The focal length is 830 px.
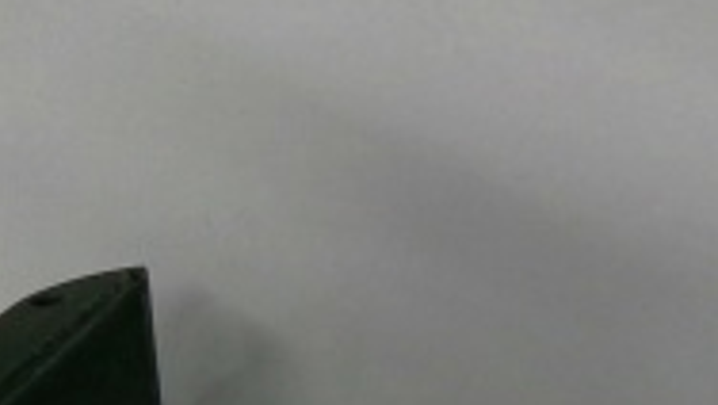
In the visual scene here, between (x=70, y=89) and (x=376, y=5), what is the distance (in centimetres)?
5.0

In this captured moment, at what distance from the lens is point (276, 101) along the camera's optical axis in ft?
0.43

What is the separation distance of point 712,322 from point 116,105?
0.10m

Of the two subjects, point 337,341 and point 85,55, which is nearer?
point 337,341

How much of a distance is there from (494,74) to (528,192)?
2.1 centimetres

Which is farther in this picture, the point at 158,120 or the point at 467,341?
the point at 158,120

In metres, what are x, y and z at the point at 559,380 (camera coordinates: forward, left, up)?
(0.108, -0.027, -0.024)

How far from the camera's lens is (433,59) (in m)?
0.13

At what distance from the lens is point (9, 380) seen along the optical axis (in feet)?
0.23

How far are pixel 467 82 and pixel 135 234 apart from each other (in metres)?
0.06

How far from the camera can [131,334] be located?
84mm

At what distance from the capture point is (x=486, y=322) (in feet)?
0.37

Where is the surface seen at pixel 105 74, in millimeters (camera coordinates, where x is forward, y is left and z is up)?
(138, 39, 20)

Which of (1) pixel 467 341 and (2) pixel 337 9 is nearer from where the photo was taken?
(1) pixel 467 341

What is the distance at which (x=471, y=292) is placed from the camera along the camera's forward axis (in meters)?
0.12

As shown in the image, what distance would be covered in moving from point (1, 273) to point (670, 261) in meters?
0.10

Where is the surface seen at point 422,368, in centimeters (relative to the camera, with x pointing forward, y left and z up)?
(11.2, -0.9, -2.3)

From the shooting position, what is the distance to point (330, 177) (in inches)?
4.95

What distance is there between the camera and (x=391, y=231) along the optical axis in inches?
4.76

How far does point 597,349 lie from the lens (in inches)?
4.31
